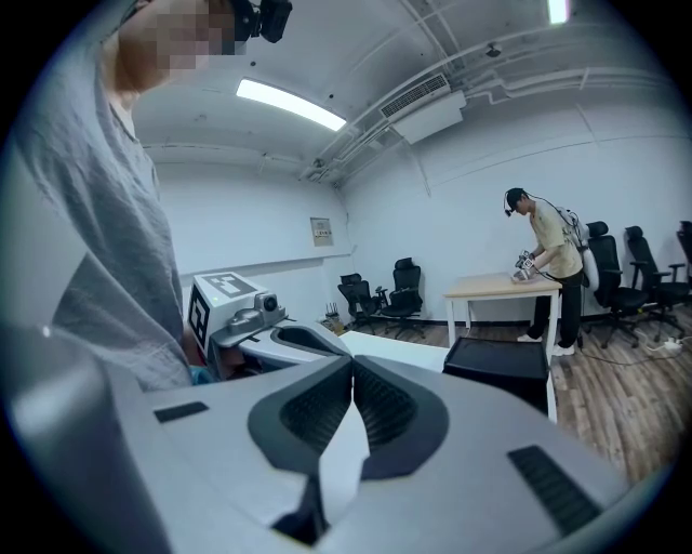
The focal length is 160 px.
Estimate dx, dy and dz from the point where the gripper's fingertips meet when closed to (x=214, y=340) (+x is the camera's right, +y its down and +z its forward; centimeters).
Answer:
(-11.0, 0.1, 0.8)

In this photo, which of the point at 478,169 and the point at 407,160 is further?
the point at 407,160

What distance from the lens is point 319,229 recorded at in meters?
2.920

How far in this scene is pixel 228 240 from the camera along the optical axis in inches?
74.38

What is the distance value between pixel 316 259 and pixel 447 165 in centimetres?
256.3

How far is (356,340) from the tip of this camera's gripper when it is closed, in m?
0.765

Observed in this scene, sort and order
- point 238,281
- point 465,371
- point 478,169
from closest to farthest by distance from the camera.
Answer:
point 238,281
point 465,371
point 478,169

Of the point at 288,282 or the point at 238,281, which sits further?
the point at 288,282

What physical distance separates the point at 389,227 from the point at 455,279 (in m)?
1.347

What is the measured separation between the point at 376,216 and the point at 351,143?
130.1cm

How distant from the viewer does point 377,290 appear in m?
2.726

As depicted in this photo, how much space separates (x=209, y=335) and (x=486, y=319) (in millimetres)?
2658

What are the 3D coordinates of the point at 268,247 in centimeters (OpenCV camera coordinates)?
(-119.2, -47.3, 227.9)

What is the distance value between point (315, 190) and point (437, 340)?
128.52 inches

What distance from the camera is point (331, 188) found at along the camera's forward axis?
316.2cm

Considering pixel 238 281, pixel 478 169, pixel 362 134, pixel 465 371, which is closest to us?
pixel 238 281

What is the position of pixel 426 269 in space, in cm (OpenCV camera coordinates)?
(120.4, -13.7, 237.2)

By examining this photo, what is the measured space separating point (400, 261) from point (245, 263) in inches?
90.48

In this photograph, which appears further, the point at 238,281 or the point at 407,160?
the point at 407,160

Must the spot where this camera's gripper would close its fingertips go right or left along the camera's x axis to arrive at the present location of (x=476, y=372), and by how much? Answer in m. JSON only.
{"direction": "right", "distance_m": 0.287}

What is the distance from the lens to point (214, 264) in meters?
1.762

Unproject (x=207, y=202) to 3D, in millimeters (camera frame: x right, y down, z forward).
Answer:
(-1904, -1024, 1674)

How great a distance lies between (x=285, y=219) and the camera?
2.480 m

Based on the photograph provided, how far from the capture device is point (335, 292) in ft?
10.220

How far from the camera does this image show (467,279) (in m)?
1.737

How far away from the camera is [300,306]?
2618mm

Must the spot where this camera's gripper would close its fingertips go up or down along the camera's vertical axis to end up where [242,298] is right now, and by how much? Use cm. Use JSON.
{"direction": "up", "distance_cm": 3.3}
